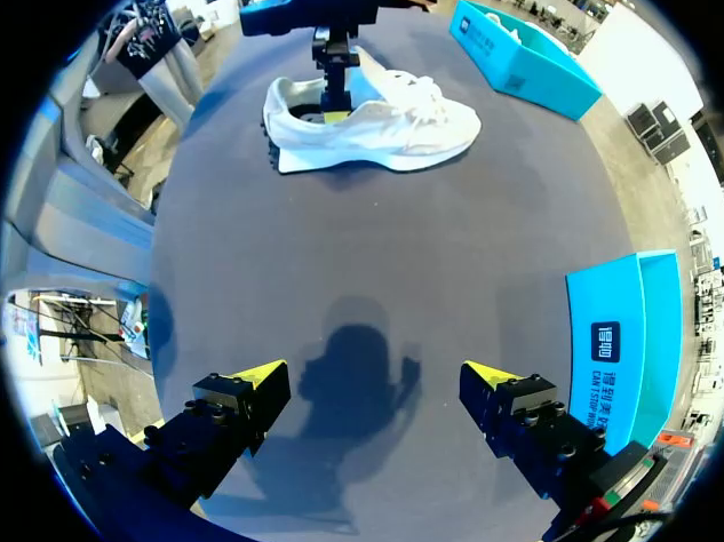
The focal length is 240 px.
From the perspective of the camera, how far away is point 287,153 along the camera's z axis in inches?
10.82

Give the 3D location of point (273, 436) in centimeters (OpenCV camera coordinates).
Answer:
(-11.2, 20.1, 23.1)

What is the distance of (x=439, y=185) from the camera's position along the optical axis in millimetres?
294

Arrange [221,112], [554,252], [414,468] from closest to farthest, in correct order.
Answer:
1. [414,468]
2. [554,252]
3. [221,112]

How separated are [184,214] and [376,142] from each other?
0.965 feet

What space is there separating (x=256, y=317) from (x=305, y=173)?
19.3 centimetres

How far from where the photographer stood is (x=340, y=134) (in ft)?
0.76

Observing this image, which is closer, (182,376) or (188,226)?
(182,376)

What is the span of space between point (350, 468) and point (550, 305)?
1.143 feet

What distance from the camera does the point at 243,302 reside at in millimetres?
263

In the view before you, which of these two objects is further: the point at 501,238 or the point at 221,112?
the point at 221,112

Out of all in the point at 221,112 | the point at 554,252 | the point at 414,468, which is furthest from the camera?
the point at 221,112

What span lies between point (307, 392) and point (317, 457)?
9.2 cm

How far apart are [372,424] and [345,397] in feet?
0.15

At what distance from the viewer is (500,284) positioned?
26.9cm

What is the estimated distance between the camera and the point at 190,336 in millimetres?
252

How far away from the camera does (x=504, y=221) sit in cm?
28.6

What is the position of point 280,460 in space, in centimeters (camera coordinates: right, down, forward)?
(-10.8, 23.9, 22.3)

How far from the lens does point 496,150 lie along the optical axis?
31.2 cm

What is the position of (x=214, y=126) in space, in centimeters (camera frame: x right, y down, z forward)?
(-27.4, -26.5, 32.0)

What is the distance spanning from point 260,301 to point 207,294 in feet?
0.26

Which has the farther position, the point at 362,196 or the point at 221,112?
the point at 221,112

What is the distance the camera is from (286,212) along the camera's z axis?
28.5cm
